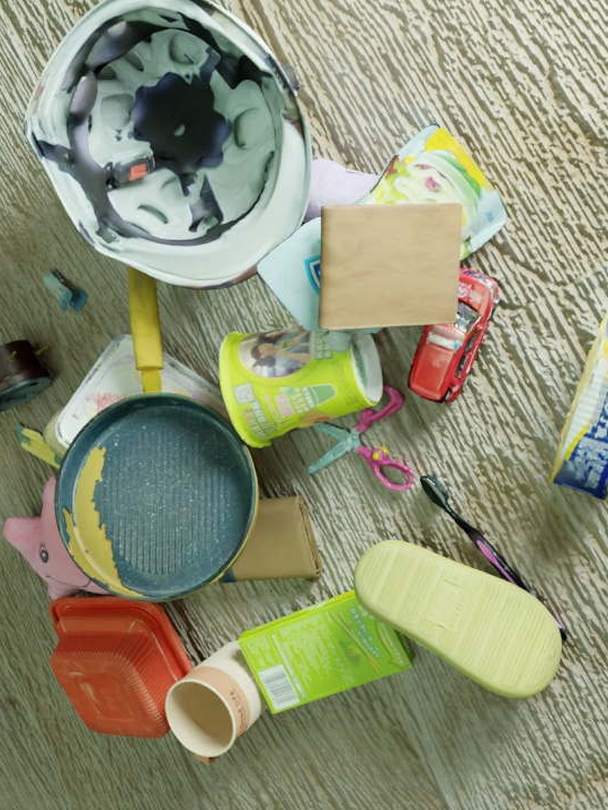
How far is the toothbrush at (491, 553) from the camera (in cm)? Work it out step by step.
Edge pixels: (423, 475), (567, 641)
Physical span parallel to the image plane ≈ 19.8 cm
Apparent span = sqrt((567 - 423)^2 + (641 - 475)^2) = 220 px
Focal length ≈ 1030 px
Distance = focal length * physical span / apparent span = 1030 * 19.8 / 220 = 92.7 cm
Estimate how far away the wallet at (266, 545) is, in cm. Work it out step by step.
Edge pixels: (226, 573), (320, 572)
Physical span parallel to the image plane ≈ 9.6 cm
Apparent span = sqrt((320 - 226)^2 + (573 - 572)^2) = 94 px
Distance = focal length * physical span / apparent span = 1030 * 9.6 / 94 = 105.2 cm
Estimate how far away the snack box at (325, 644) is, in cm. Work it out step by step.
Edge pixels: (262, 695), (406, 639)
Physical span parallel to the image plane ≈ 15.3 cm
Apparent span = sqrt((406 - 262)^2 + (695 - 639)^2) = 155 px
Distance = focal length * physical span / apparent span = 1030 * 15.3 / 155 = 101.7 cm
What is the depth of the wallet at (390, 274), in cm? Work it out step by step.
Edge pixels: (321, 266), (459, 266)
Physical span parallel to the image plane ≈ 11.2 cm
Apparent span = 459 - 321 = 138 px
Distance = focal length * physical span / apparent span = 1030 * 11.2 / 138 = 83.6 cm
